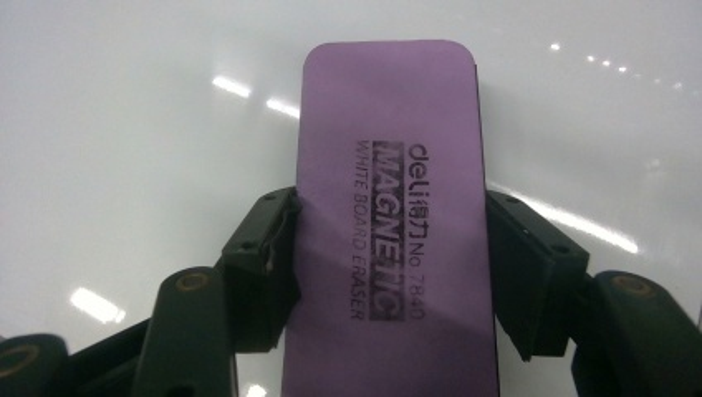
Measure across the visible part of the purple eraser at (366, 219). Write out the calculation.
Real size ≈ 4.3 cm
Opposite edges: (300, 219), (484, 219)
Size in pixels = 484 - 300 = 184 px
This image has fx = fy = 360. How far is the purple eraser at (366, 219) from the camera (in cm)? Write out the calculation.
Distance = focal length × real size / size in pixels = 360 × 4.3 / 184 = 8.4 cm
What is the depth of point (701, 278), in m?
0.11
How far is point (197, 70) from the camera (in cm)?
14.1
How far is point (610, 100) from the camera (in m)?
0.13
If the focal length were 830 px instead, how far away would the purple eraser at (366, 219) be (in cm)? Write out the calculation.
Distance = focal length × real size / size in pixels = 830 × 4.3 / 184 = 19.4 cm
